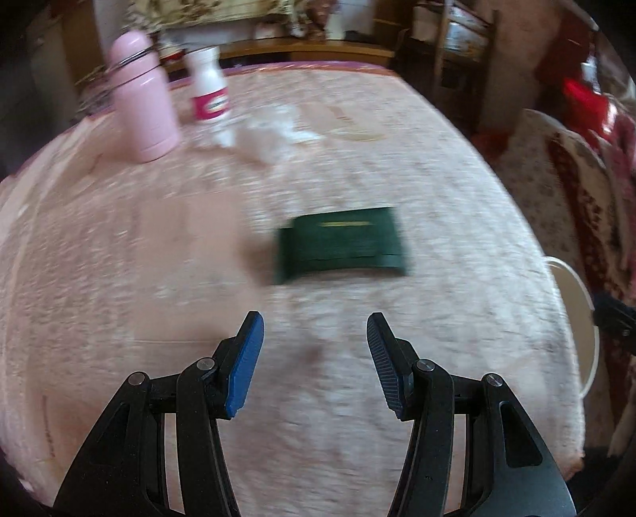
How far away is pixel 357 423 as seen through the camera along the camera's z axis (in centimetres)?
11.1

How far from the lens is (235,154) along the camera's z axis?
229 millimetres

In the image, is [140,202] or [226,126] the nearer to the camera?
[140,202]

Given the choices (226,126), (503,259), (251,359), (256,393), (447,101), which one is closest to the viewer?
(251,359)

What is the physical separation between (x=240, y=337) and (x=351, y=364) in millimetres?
68

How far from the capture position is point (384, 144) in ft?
0.82

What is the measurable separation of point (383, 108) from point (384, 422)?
0.38 m

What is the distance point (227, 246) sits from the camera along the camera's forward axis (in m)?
0.17

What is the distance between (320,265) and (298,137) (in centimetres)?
15.0

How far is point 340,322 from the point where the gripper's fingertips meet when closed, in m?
0.02

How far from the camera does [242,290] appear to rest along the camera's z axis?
15.1 centimetres

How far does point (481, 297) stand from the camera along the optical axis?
0.15 m

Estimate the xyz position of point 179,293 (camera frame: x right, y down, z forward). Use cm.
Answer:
(-9.3, 2.3, 14.7)

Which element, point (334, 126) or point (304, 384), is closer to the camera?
point (304, 384)

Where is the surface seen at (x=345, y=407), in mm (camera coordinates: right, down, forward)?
(16, 81, 117)

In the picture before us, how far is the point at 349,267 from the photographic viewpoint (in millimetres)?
146

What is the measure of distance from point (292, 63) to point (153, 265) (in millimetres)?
561

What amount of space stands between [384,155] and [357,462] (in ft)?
0.88

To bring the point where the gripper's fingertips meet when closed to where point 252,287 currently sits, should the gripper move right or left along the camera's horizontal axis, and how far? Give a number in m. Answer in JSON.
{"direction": "left", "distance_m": 0.040}

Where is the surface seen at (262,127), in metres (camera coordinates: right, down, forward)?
(-0.051, -0.128, 0.208)

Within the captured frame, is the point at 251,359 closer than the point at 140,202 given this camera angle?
Yes

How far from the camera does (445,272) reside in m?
0.16

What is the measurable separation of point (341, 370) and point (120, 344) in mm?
152

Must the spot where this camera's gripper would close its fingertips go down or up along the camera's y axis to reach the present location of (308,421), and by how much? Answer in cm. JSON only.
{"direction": "down", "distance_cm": 5.2}

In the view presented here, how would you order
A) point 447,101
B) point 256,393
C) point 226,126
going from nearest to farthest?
1. point 256,393
2. point 226,126
3. point 447,101

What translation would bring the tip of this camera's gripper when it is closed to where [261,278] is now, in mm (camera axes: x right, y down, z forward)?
(-35, -22, 26)

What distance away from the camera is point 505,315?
14.5cm
